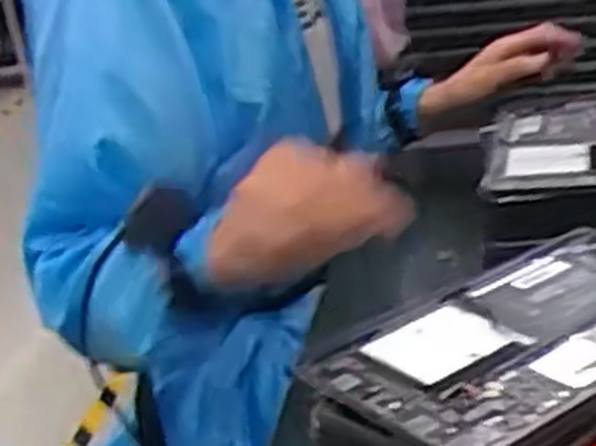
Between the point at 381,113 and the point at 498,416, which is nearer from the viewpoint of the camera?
the point at 498,416

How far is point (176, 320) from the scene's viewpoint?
725 mm

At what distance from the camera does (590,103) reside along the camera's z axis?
99.7 centimetres

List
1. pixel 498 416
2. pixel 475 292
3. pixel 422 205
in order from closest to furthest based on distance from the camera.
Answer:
pixel 498 416 → pixel 475 292 → pixel 422 205

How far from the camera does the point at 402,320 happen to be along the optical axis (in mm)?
642

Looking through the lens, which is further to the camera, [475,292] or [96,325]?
[96,325]

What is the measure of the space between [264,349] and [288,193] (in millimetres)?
370

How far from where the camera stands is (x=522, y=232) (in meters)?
0.833

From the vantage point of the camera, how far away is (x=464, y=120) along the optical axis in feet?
3.742

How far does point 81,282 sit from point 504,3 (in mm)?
707

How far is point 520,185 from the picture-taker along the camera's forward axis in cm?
84.2

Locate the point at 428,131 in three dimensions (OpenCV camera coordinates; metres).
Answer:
(0.150, -0.104, 1.144)

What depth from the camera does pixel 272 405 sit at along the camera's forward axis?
877mm

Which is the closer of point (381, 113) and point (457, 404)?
point (457, 404)

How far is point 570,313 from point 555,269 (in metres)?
0.069

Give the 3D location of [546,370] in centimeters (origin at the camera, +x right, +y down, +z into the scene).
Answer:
(14.1, 8.4, 55.5)

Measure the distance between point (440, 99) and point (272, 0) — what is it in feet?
0.924

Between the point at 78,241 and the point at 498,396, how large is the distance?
1.222 feet

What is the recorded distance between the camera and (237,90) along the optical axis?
2.709 ft

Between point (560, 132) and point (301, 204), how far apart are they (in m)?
0.458

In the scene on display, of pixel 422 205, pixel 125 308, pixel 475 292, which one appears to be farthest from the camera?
pixel 422 205

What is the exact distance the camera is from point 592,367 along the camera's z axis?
0.544 meters

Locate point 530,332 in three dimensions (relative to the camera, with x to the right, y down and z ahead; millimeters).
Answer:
(142, 67, 599)
